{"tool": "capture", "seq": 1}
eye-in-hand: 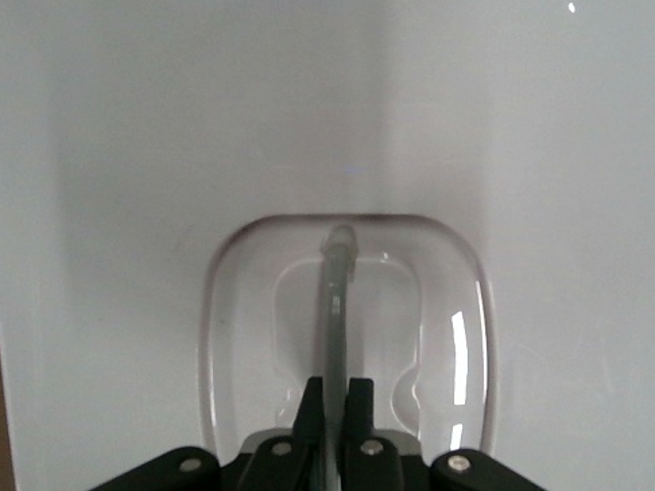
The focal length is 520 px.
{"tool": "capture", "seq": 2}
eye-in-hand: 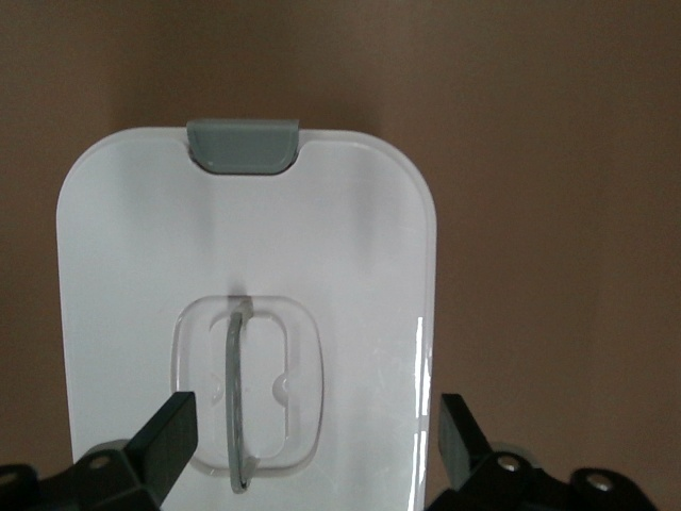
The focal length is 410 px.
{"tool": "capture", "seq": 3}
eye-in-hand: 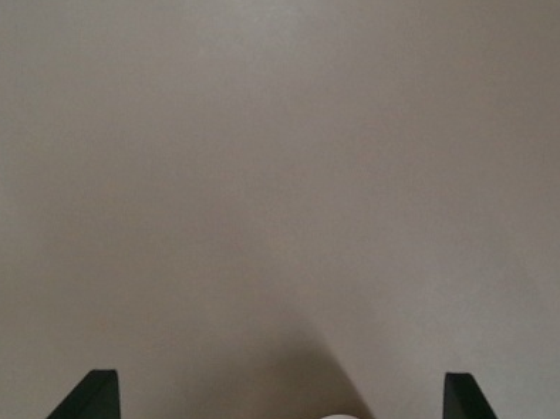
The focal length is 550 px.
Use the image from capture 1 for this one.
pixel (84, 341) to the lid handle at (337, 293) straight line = 0.088 m
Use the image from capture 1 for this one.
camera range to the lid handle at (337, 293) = 0.156 m
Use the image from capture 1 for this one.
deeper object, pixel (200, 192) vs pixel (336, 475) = Pixel (200, 192)
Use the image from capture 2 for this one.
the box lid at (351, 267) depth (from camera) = 0.256 m
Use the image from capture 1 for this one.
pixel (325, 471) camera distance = 0.136 m
